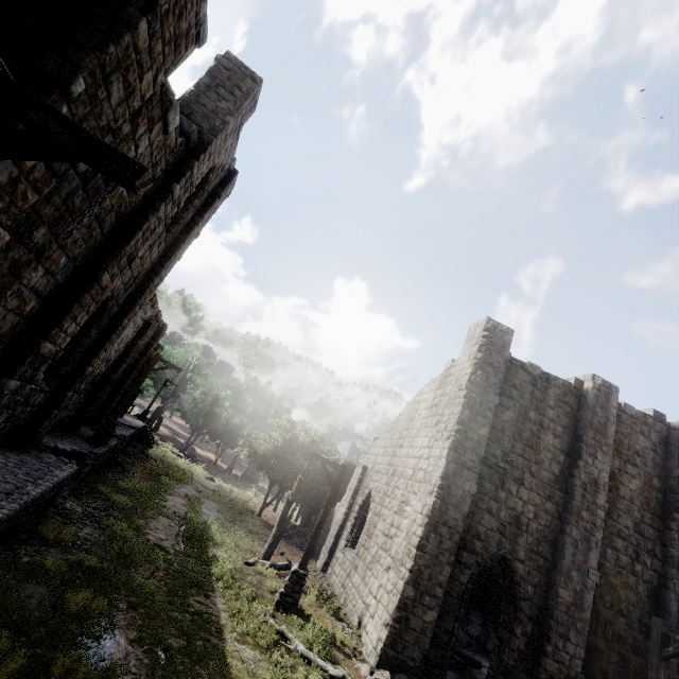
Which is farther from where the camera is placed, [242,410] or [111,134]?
[242,410]

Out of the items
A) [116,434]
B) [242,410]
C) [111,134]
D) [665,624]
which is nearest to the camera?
[111,134]

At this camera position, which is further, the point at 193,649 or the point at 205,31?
the point at 193,649

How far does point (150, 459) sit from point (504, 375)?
26.9 m

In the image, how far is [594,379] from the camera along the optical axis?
1390 cm

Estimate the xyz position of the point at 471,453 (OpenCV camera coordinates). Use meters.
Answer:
(4.67, 4.03, 12.01)

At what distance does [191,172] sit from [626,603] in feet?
65.7

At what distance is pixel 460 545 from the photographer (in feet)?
37.3

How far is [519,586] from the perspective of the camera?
11297 mm

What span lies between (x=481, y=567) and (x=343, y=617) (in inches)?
225

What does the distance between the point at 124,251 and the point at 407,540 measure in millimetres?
12164

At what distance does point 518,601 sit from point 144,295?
55.3ft

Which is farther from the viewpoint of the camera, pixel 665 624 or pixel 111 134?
pixel 665 624

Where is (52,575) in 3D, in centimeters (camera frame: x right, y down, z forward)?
(-594, 489, 703)

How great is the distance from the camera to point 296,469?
25.4 m

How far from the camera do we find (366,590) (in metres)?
13.1

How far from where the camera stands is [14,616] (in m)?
5.52

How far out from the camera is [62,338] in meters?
8.19

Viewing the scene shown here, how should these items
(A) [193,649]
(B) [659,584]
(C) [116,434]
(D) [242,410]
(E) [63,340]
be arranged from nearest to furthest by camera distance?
(A) [193,649]
(E) [63,340]
(B) [659,584]
(C) [116,434]
(D) [242,410]

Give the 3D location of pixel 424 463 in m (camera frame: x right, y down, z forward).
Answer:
(3.46, 5.01, 13.77)

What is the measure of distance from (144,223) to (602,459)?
17.2 m

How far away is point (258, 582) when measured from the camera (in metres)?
12.2

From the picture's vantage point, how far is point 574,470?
12719 millimetres
